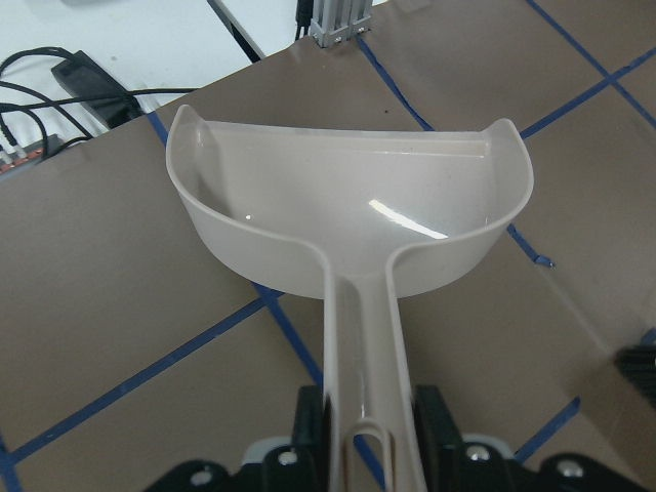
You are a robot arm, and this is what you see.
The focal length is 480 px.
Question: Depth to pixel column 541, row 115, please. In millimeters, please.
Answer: I'd estimate 549 mm.

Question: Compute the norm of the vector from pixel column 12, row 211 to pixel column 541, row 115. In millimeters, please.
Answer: I get 567 mm.

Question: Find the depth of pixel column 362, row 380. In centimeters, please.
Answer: Pixel column 362, row 380 sits about 16.7 cm away.

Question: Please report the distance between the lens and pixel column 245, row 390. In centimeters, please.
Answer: Roughly 41.0 cm.

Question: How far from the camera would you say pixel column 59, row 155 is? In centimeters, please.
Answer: It's 47.4 cm away.

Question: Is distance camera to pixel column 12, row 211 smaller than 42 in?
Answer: yes

